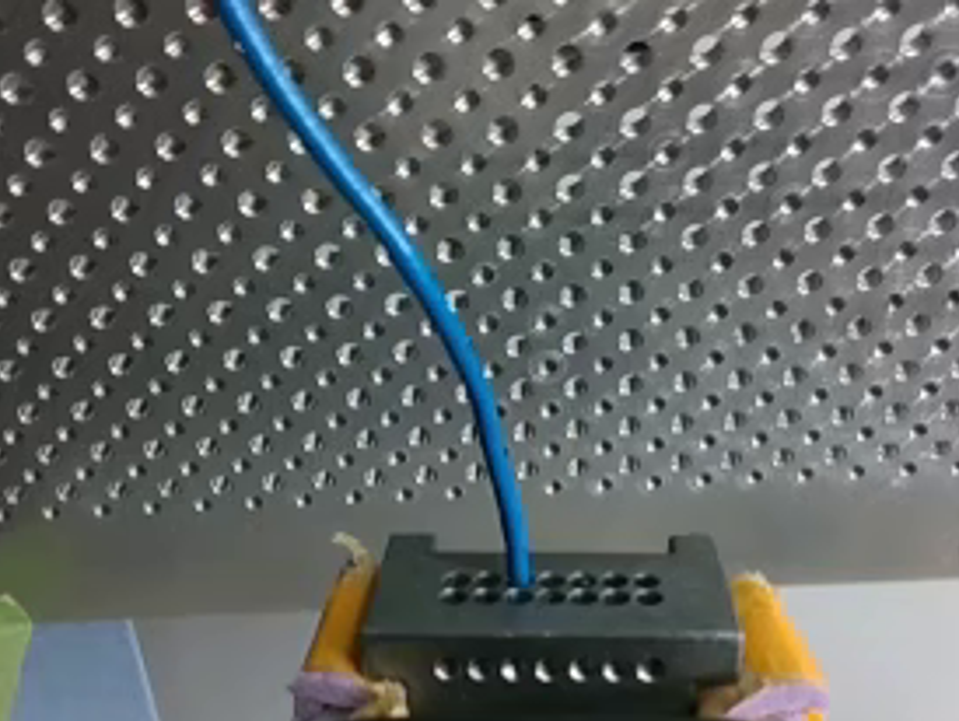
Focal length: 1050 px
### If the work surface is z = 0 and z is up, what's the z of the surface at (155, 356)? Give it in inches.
Its height is 0.0 inches.

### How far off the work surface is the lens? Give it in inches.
It's 11.9 inches up.

